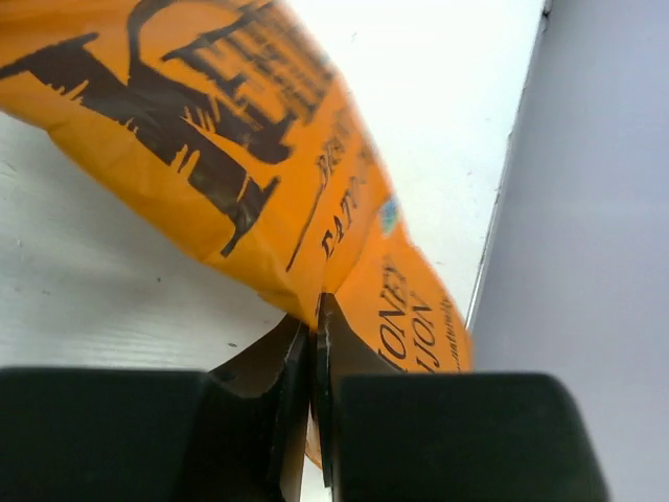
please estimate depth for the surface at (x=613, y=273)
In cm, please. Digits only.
30.3

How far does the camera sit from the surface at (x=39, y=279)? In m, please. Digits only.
0.159

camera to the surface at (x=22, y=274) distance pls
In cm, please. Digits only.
15.6

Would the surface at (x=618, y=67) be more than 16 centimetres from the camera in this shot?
Yes

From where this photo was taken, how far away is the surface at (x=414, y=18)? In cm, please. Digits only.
26.5

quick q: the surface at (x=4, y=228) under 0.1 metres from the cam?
No

